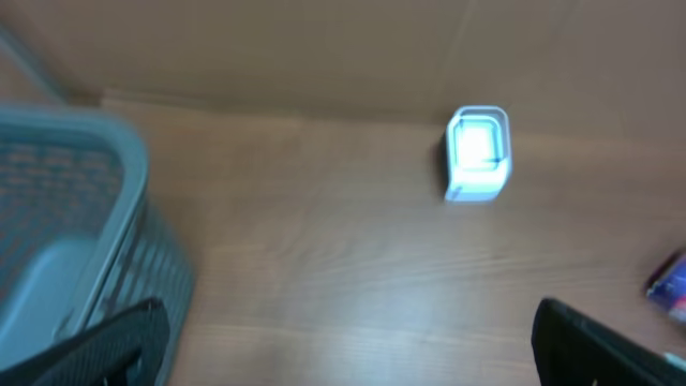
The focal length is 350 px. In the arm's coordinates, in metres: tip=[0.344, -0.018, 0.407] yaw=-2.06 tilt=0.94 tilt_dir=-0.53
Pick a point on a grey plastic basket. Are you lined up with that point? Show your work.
Grey plastic basket: pixel (93, 256)
Where the gripper would land if lowered vertically: (325, 362)
Gap right in the picture ~ -0.174 m
Gap up in the picture ~ 0.059 m
Picture right, in the arm's axes = (cos(yaw), sin(yaw)) = (cos(-2.06), sin(-2.06)) = (-0.470, -0.883)
Picture up, in the arm's axes = (-sin(yaw), cos(yaw)) = (0.883, -0.470)
Move = gap right * picture right + gap up * picture up = -0.174 * (-0.470, -0.883) + 0.059 * (0.883, -0.470) = (0.134, 0.126) m
New position = tip + move = (0.344, -0.018) + (0.134, 0.126) = (0.478, 0.108) m
Distance to move = sqrt(0.134**2 + 0.126**2) = 0.184 m
Lined up (within 0.02 m)? 0.184 >= 0.02, so no
